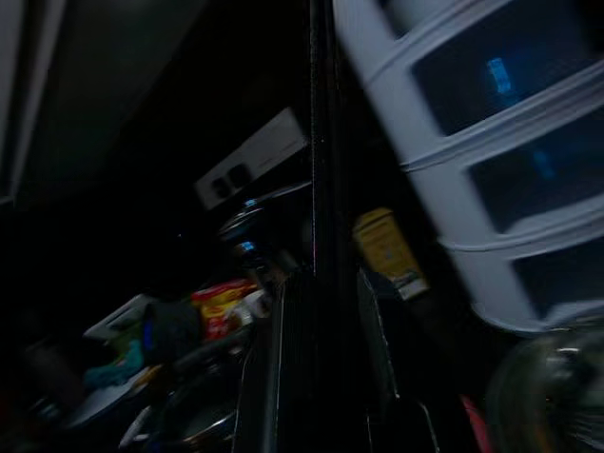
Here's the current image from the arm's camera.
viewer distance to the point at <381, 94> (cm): 41.5
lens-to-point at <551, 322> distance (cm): 38.0
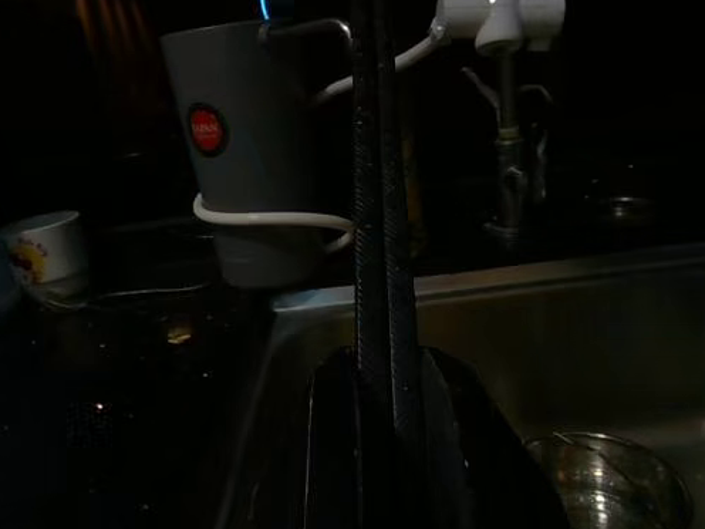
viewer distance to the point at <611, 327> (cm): 54.4
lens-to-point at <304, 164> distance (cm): 53.9
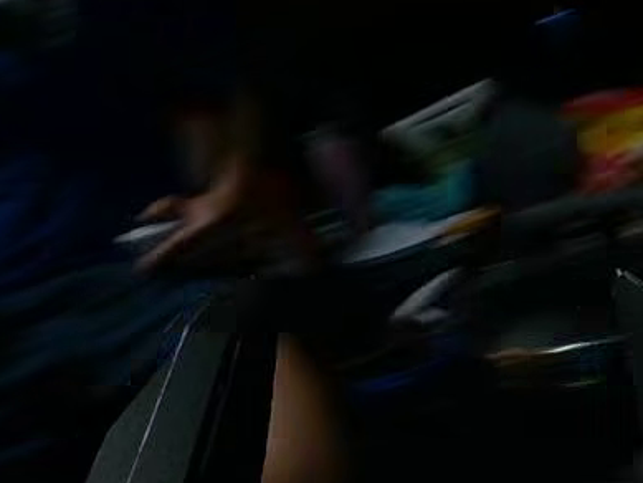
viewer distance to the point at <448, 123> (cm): 113.2
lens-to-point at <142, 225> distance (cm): 86.8
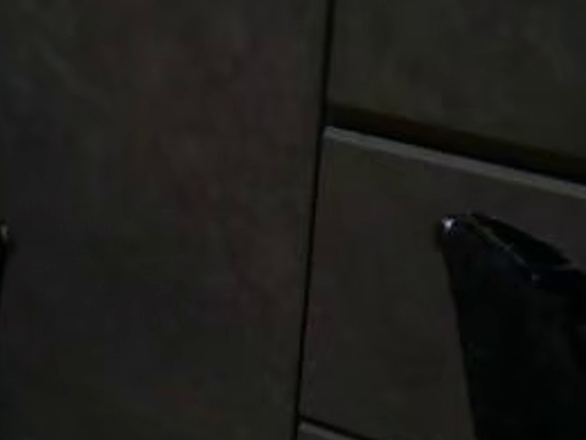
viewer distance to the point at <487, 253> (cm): 10.4
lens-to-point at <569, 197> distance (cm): 36.9
